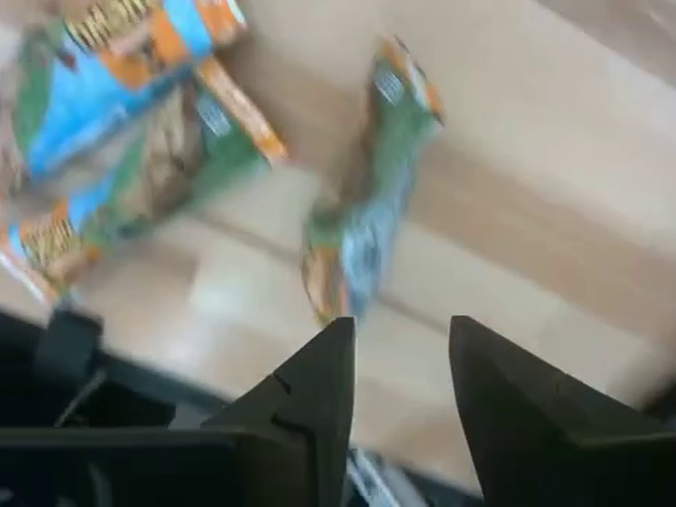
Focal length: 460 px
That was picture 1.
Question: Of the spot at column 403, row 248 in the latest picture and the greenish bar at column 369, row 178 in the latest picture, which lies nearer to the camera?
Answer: The greenish bar at column 369, row 178 in the latest picture is nearer the lens.

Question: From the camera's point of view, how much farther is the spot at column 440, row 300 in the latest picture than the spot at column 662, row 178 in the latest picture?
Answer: Something like 4 cm.

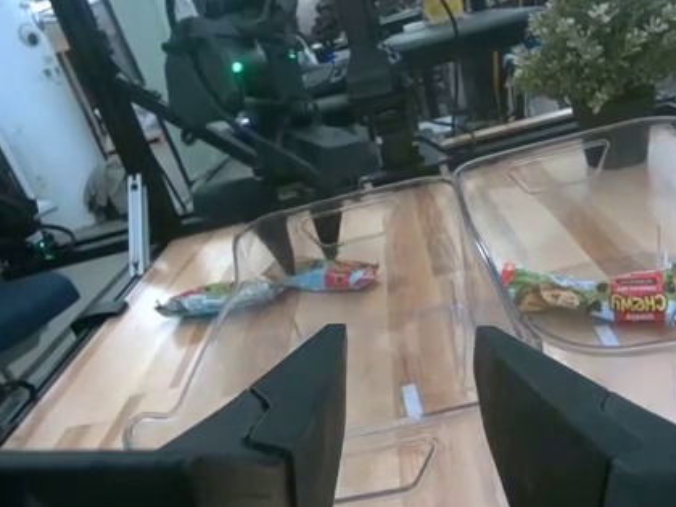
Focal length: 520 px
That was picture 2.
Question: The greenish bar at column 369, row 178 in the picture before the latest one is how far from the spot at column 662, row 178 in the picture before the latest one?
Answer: ~11 cm

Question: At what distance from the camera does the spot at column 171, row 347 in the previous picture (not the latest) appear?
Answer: Close to 24 cm.

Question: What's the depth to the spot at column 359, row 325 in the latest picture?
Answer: Approximately 43 cm.

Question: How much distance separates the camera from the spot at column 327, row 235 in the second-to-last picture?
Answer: 18 cm or so.

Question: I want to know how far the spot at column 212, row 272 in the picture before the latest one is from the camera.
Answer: Its depth is about 21 cm.

